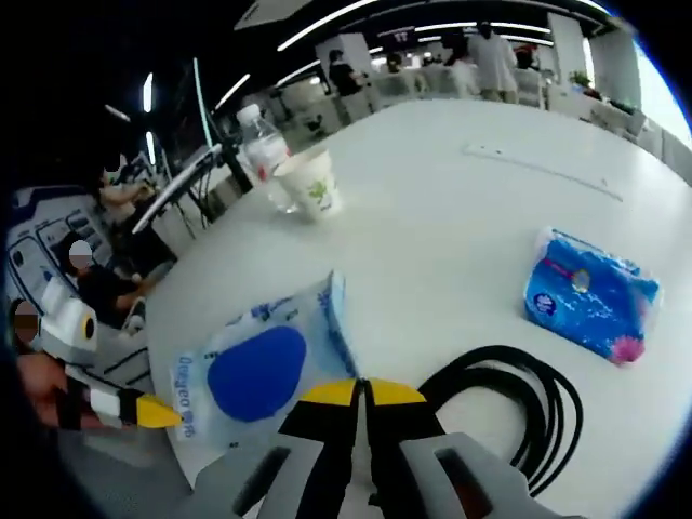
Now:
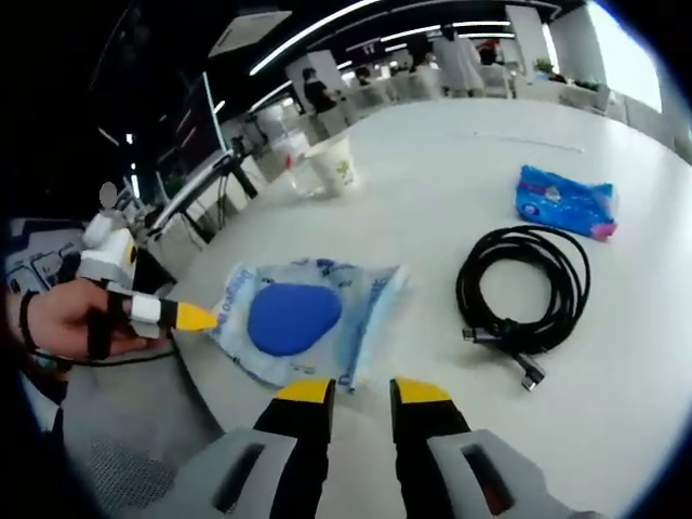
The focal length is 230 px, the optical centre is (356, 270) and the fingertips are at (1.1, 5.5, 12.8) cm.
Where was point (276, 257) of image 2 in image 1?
[233, 300]
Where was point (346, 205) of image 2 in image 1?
[319, 239]
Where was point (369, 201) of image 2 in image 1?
[343, 239]
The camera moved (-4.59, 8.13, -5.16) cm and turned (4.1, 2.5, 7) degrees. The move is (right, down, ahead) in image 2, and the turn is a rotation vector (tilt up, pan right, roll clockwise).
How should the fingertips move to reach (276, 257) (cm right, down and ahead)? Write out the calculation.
Same point in image 1: (233, 300)
Lens distortion: significant, but it mostly cancels in the depth
Without the rotation = (233, 300) rotated by (-4.1, -2.5, -7) degrees = (224, 334)
Parallax in y = 334 - 257 = 77 px
Pixels from centre = 334 - 270 = 64 px
Depth = (focal length * move down - pixels from centre * move ahead) / parallax = (230 * 8.13 - 64 * (-5.16)) / 77 = (1869.9 - (-330.24)) / 77 = 2200.14 / 77 = 28.6 cm
Right of the camera: about -10.4 cm
Down from the camera: about -1.6 cm
From the fingertips = (right, down, depth) - fingertips = (-10.4, -1.6, 28.6) - (1.1, 5.5, 12.8) = (-11.5, -7.1, 15.8) cm
Between the fingers? no
